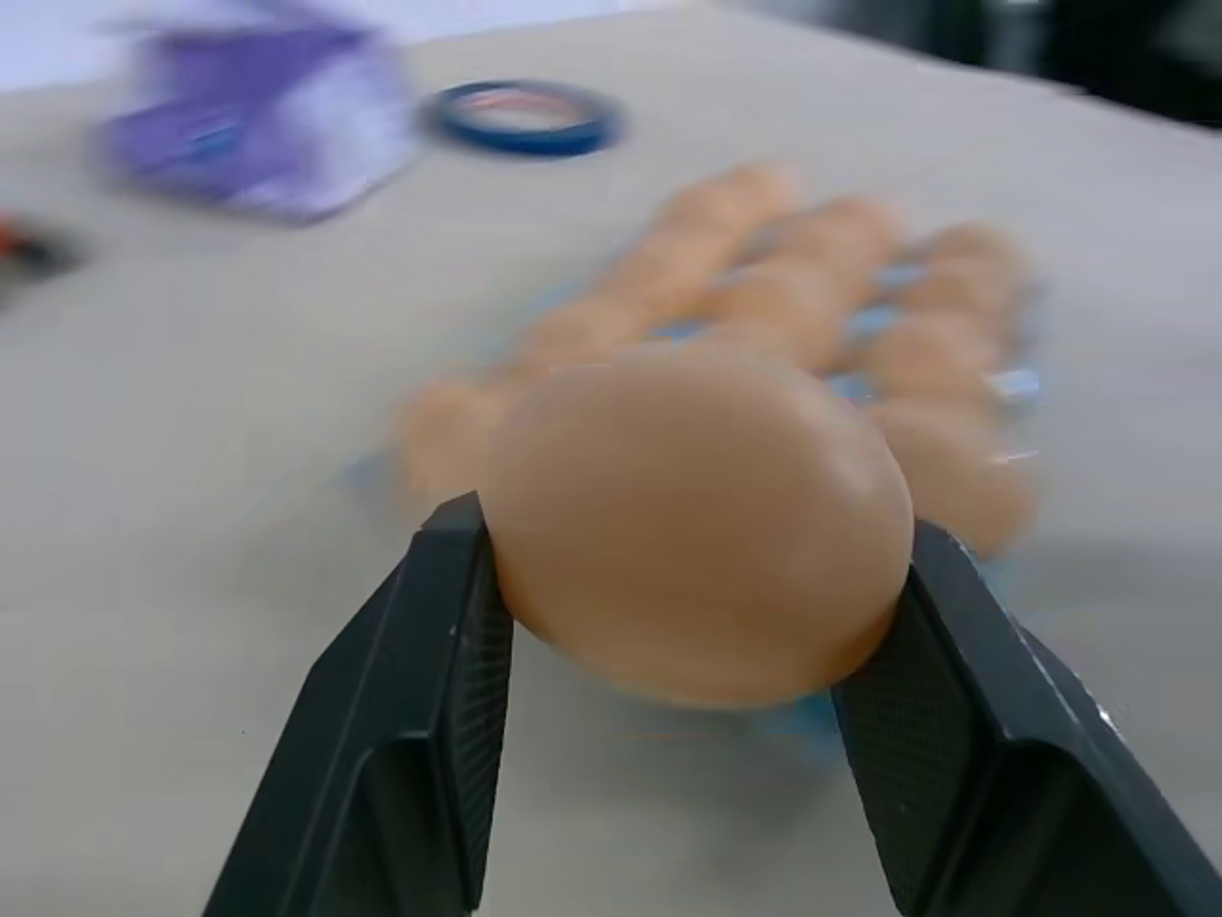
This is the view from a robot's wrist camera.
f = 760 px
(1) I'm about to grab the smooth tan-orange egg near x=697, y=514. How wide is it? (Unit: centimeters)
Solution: 4.3
